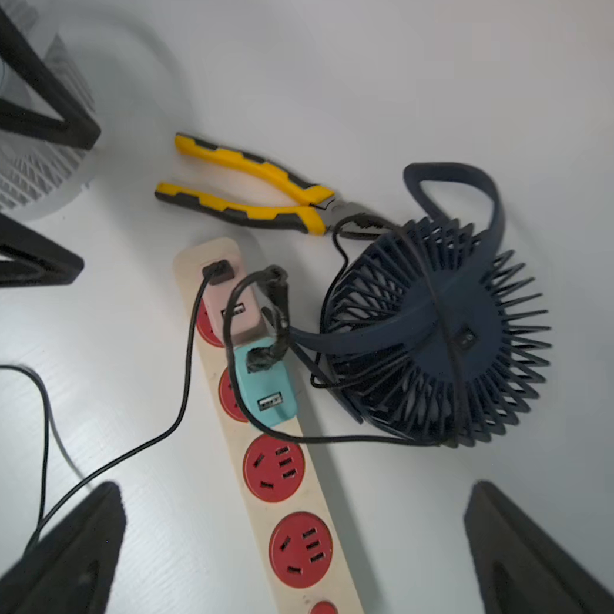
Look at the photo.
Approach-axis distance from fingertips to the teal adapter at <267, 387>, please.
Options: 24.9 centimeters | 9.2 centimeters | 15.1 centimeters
9.2 centimeters
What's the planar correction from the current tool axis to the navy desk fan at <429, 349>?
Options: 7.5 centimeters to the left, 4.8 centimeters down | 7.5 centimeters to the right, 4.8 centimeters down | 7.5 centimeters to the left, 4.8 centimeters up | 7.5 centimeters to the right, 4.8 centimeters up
7.5 centimeters to the right, 4.8 centimeters down
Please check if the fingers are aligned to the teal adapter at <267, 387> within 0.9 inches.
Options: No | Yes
No
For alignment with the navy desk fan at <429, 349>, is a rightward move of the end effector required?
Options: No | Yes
Yes
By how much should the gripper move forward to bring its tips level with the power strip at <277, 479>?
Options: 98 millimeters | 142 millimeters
98 millimeters
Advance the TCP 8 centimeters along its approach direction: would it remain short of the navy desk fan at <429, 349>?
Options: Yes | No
Yes
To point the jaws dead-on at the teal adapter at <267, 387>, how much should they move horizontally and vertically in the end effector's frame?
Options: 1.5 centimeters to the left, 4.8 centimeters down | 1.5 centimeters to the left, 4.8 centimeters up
1.5 centimeters to the left, 4.8 centimeters down
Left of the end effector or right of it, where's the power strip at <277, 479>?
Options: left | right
left
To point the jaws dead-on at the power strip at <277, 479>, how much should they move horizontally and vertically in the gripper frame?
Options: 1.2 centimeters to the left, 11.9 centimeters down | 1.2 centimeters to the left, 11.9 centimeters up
1.2 centimeters to the left, 11.9 centimeters down
